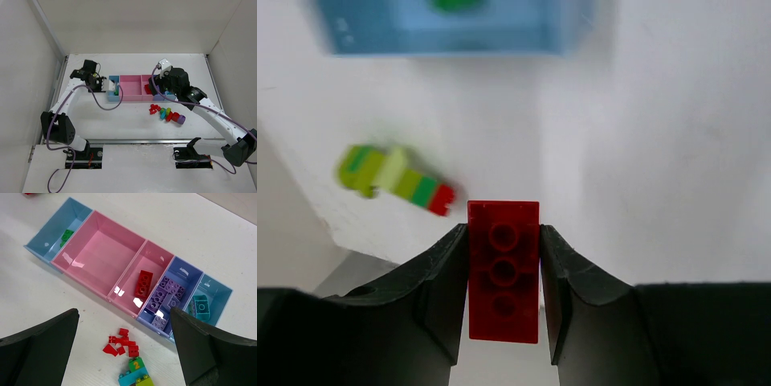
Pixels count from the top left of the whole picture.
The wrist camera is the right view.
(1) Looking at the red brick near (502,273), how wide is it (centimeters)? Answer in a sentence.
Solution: The width across the red brick near (502,273) works out to 2.9 cm.
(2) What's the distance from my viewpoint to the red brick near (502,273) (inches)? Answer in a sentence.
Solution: The red brick near (502,273) sits 5.2 in from the camera.
